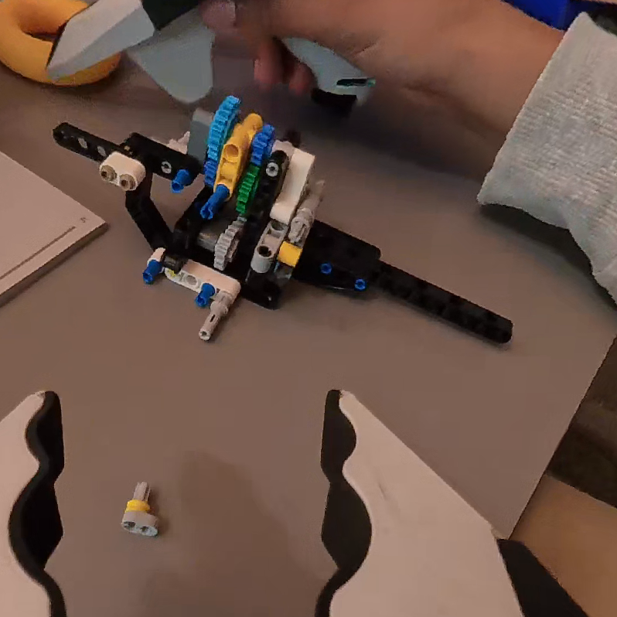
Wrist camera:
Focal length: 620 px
### Which is nearest the camera out of the surface at (259, 148) and the surface at (587, 61)? Answer in a sentence.
The surface at (259, 148) is closest.

### What's the camera depth reading for the surface at (25, 86)? Answer in a sentence.
I'd estimate 33.1cm.

### I'm trying to figure out how much farther back the surface at (301, 59) is than the surface at (177, 529). Any idea? Answer in a sentence.
The surface at (301, 59) sits 17.0cm further back.

### Please report the distance between the lens and the surface at (479, 238). Tell me briefly.
Around 35.6cm.

### Find the distance between the surface at (598, 355) and the camera. Tell me briefly.
Depth: 31.8cm.

